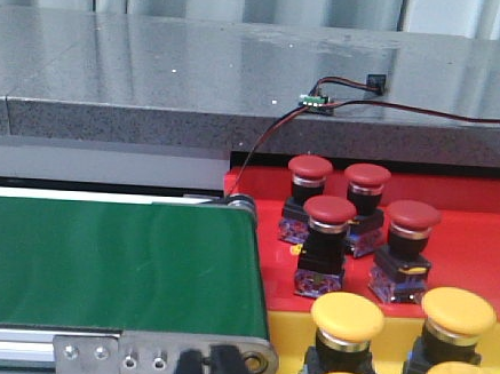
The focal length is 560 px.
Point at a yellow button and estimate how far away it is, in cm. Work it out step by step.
Pixel: (343, 315)
Edge pixels: (312, 305), (381, 328)
Span in the image = sqrt((381 - 312)**2 + (328 - 305)**2) = 73 px
Physical span ~ 3.7 cm
Distance from the camera = focal length * physical span / span in the image = 560 * 3.7 / 73 = 28.4 cm
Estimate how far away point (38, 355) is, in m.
0.290
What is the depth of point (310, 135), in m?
0.548
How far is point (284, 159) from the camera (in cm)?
58.0
